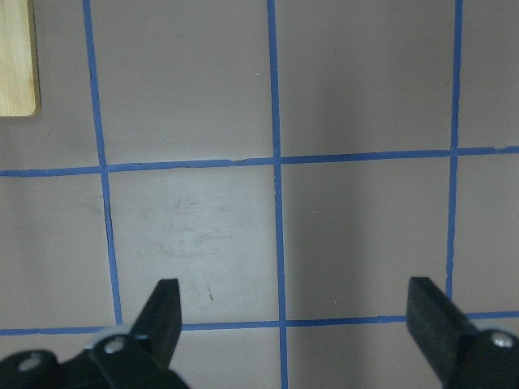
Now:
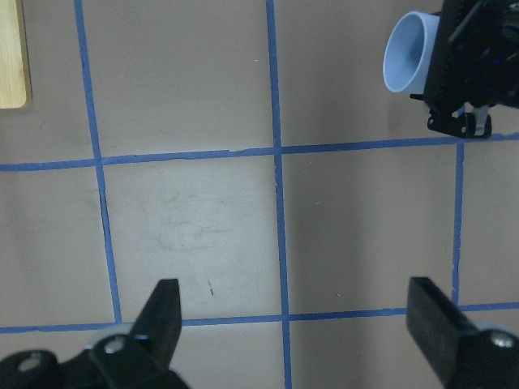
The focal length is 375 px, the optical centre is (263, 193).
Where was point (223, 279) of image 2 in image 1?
[222, 285]
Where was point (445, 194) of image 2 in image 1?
[439, 205]
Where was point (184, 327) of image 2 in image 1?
[184, 331]
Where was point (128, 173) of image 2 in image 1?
[132, 180]
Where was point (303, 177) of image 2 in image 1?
[302, 186]
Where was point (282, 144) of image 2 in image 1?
[282, 155]
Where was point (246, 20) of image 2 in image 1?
[248, 35]
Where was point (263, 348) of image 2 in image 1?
[261, 354]
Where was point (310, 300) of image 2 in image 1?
[307, 306]
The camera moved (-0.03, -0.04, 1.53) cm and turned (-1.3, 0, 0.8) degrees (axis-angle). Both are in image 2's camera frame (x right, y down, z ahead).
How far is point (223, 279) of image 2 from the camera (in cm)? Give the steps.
Same point in image 1: (222, 285)
Lens distortion: small
With the camera's turn undone = (222, 285) rotated by (1.3, 0, -0.8) degrees = (223, 277)
Shift in y = 277 − 279 = -2 px, too small to triangulate
Estimated depth ≈ 51.4 cm
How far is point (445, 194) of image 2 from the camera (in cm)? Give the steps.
Same point in image 1: (439, 205)
Lens distortion: small
With the camera's turn undone = (439, 205) rotated by (1.3, 0, -0.8) degrees = (439, 194)
Shift in x = 439 − 445 = -6 px, too small to triangulate
Estimated depth ≈ 50.0 cm
